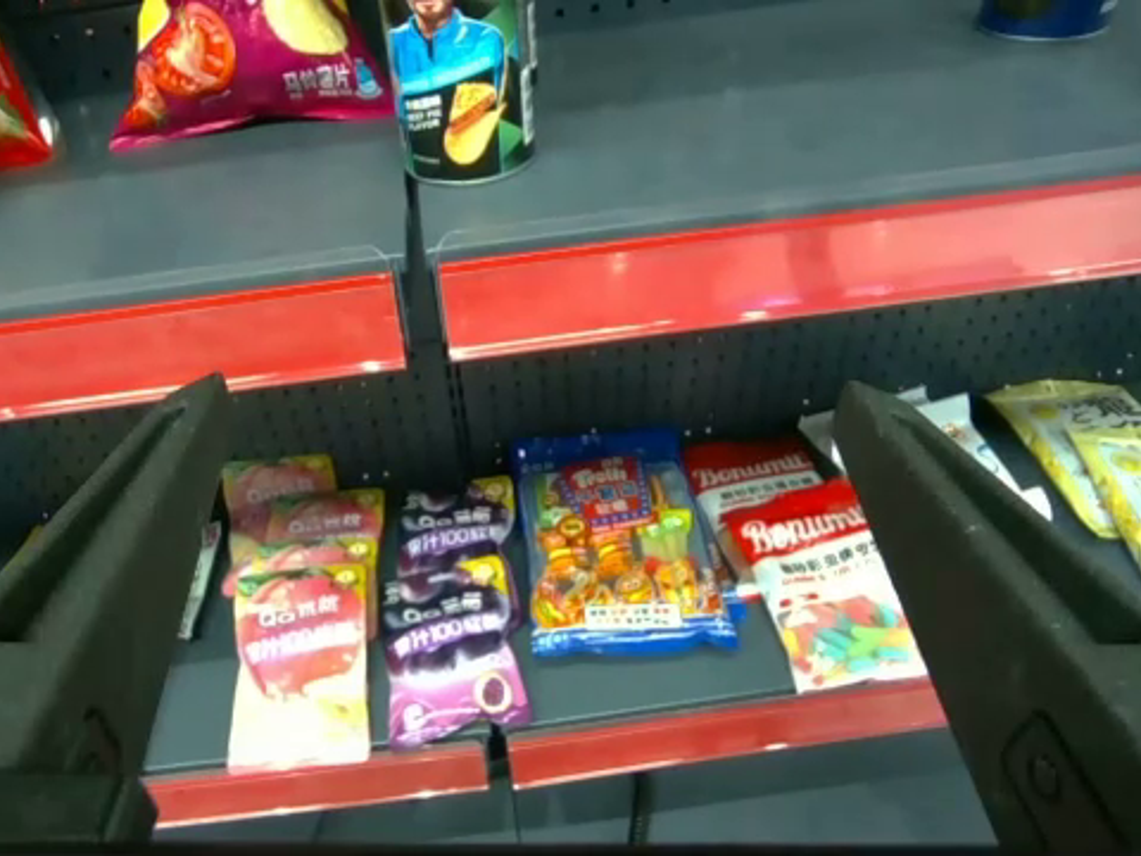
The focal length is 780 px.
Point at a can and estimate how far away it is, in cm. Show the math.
Position in the image: (462, 43)
Opposite edges: (395, 92), (533, 92)
Span in the image = 533 - 395 = 138 px
Physical span: about 6.5 cm
Distance from the camera = focal length * physical span / span in the image = 780 * 6.5 / 138 = 36.7 cm
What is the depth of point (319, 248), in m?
0.34
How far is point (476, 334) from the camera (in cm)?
32.7
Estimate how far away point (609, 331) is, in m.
0.33
